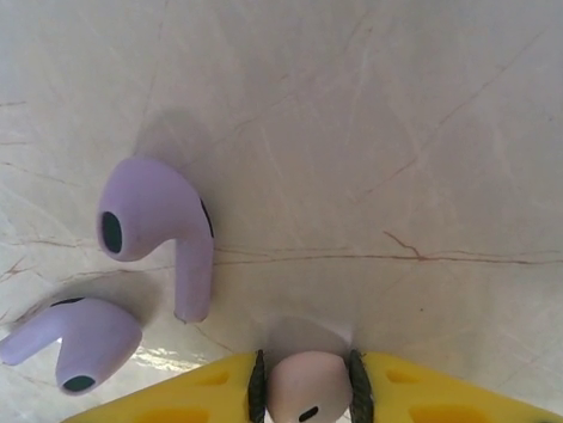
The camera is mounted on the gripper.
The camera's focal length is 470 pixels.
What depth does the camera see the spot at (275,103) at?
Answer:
7.0 centimeters.
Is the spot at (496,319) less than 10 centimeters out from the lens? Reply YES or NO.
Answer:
YES.
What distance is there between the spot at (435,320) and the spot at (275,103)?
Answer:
About 4.8 centimeters apart.
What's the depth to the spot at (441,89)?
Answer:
6.6 centimeters, roughly.
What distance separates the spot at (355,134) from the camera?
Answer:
It's 7.1 centimeters away.
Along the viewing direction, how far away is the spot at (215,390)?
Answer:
It's 7.4 centimeters away.
